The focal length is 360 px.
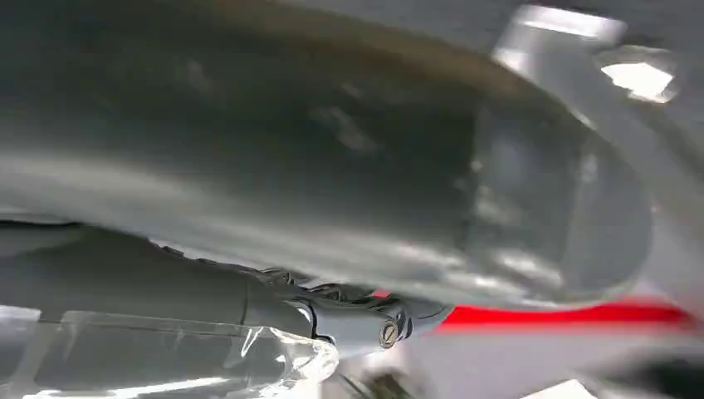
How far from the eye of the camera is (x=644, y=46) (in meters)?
1.099

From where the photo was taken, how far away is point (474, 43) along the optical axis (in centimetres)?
107.6

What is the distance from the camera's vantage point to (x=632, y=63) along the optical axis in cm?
111.9

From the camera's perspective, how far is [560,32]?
3.290 feet

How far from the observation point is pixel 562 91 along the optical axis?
0.929 meters

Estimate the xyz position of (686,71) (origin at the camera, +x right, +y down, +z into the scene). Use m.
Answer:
(1.109, -0.432, 1.183)

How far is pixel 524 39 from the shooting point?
3.385 ft

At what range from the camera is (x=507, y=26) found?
1036 millimetres

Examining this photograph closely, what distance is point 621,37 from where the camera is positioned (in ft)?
3.504

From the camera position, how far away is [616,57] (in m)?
1.105
